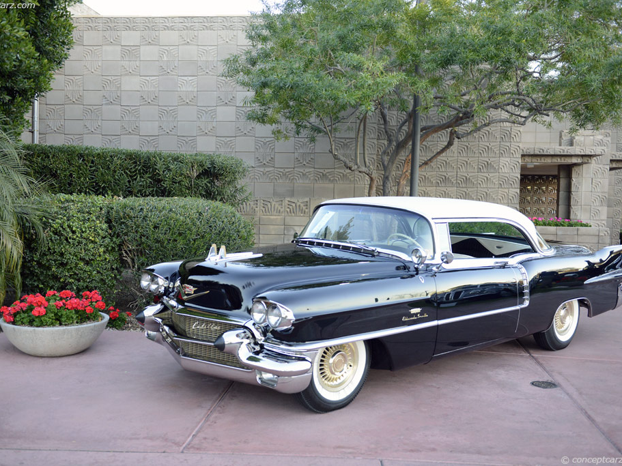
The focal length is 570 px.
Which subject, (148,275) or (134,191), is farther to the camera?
(134,191)

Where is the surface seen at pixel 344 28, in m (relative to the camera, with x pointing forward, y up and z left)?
(10.41, 3.72, -0.61)

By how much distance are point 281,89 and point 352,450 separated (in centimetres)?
809

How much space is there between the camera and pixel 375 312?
412 centimetres

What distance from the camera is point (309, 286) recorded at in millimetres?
4024

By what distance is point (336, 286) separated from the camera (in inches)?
161

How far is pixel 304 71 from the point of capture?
35.0ft

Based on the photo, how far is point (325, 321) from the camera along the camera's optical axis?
12.6 ft

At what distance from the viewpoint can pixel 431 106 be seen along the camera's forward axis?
10.9m

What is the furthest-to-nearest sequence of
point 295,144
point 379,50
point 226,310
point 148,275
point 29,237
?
1. point 295,144
2. point 379,50
3. point 29,237
4. point 148,275
5. point 226,310

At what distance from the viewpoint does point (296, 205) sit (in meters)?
14.4

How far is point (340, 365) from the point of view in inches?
164

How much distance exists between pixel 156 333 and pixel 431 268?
2276mm

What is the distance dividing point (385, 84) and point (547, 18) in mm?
3037

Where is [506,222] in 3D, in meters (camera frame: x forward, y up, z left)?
(5.61, 0.11, -1.90)

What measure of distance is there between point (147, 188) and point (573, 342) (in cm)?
708

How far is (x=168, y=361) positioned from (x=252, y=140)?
32.9ft

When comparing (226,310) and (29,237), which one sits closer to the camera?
(226,310)

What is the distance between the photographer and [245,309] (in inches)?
156

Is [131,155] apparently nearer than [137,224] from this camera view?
No

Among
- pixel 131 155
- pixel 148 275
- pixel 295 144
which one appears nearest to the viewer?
pixel 148 275

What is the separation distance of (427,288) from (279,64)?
7.18m

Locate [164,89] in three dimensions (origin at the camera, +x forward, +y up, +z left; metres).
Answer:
(14.78, 3.72, 3.81)
